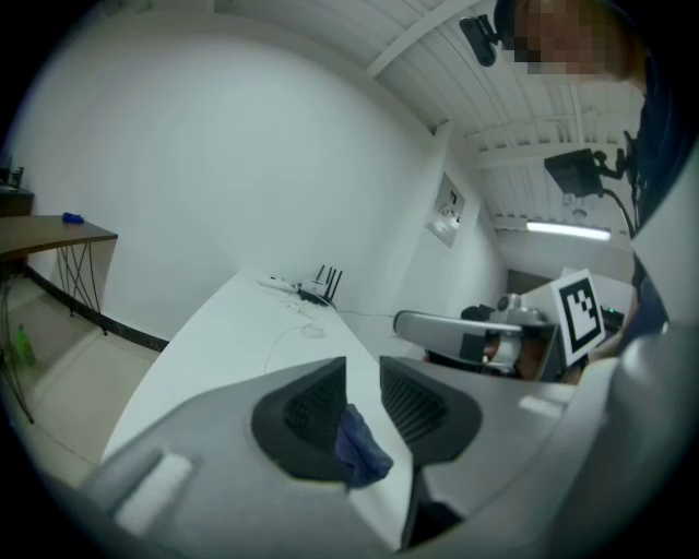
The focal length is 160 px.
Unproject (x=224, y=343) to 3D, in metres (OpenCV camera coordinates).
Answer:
(-0.325, 0.163, 0.327)

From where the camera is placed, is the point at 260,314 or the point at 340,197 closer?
the point at 260,314

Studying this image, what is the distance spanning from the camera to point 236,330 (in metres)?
0.397

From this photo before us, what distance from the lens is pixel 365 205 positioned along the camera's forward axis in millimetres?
1159

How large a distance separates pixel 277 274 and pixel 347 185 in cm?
77.4

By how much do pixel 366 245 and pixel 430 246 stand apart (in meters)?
0.544

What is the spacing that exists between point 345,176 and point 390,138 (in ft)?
1.875

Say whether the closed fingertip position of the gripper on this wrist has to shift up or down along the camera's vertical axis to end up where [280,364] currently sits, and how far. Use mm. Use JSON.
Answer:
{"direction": "down", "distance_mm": 159}

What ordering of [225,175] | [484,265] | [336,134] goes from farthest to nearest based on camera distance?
[484,265], [336,134], [225,175]

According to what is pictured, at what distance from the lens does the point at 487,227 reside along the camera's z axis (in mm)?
2200

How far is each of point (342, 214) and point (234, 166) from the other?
2.450 feet

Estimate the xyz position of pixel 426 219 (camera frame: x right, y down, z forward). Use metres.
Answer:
(0.556, -0.457, 1.198)

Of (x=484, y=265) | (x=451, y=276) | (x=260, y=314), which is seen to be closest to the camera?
(x=260, y=314)

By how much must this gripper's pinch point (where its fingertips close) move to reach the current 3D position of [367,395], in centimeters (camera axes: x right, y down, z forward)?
(2.1, 23.9, 24.4)

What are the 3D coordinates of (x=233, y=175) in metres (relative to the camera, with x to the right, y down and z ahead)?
(-0.704, -0.590, 0.721)

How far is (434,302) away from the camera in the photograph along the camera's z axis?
150.5cm

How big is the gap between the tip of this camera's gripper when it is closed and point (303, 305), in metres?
0.743

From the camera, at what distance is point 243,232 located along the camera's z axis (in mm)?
840

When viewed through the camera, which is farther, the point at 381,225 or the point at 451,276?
the point at 451,276

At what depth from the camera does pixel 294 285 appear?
954mm

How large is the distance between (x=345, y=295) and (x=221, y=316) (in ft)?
2.971

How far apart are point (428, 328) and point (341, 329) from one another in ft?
2.101

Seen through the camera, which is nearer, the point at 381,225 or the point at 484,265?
the point at 381,225

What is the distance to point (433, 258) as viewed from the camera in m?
1.337

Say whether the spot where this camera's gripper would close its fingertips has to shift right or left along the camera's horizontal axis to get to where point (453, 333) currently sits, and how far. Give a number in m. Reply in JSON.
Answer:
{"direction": "right", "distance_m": 0.062}

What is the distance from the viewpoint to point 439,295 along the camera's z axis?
152.0cm

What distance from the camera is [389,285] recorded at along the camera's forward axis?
130.1 centimetres
